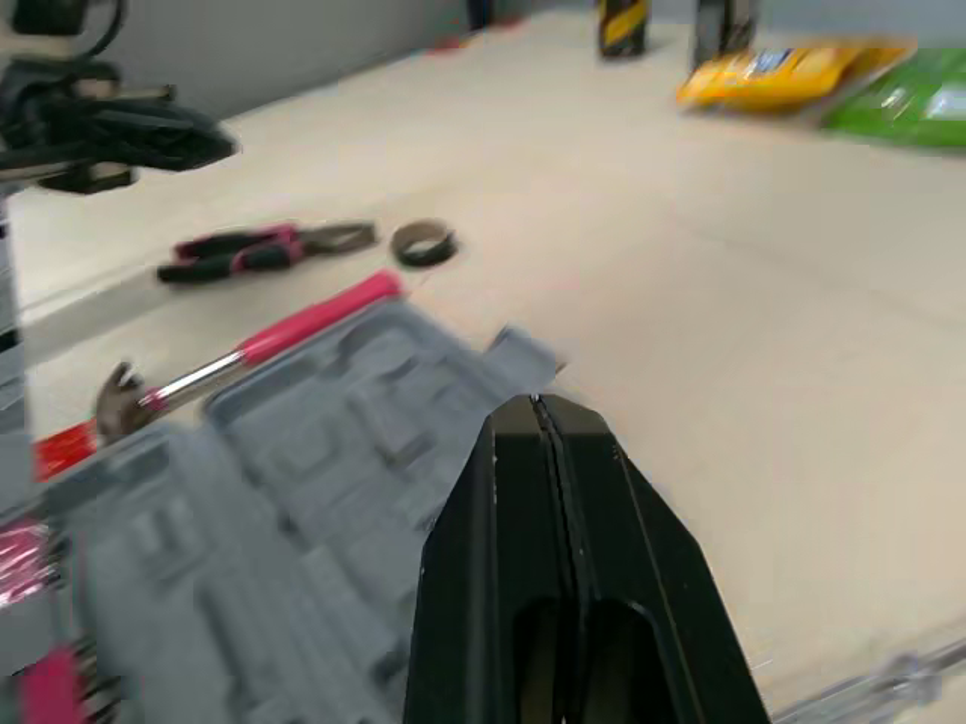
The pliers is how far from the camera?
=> 41.4 cm
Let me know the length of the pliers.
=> 15.9 cm
